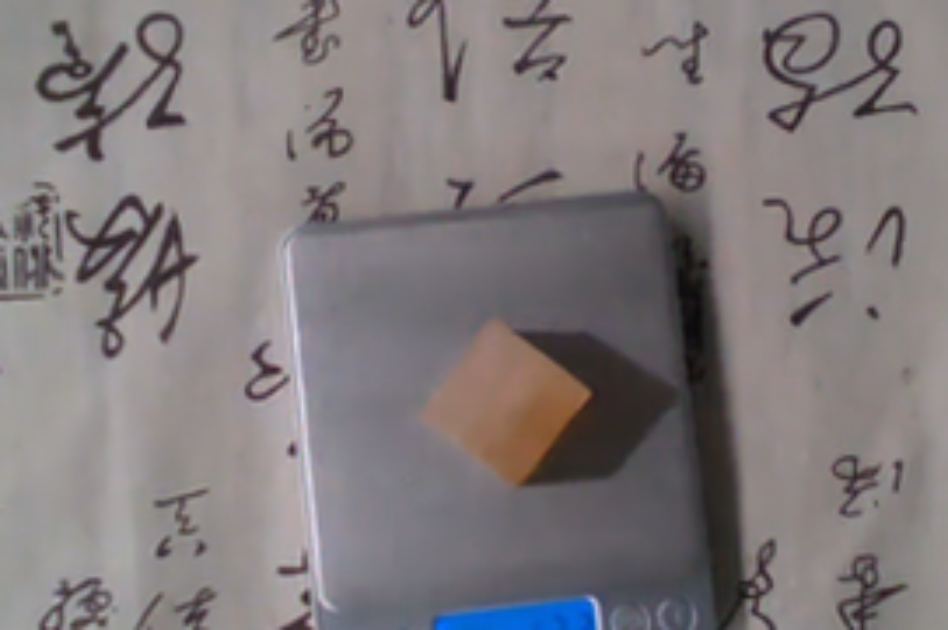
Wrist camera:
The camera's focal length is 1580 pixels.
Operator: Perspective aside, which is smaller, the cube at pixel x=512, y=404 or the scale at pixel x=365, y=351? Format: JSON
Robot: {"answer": "cube"}
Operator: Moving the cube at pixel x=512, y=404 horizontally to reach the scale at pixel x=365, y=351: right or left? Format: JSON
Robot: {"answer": "left"}
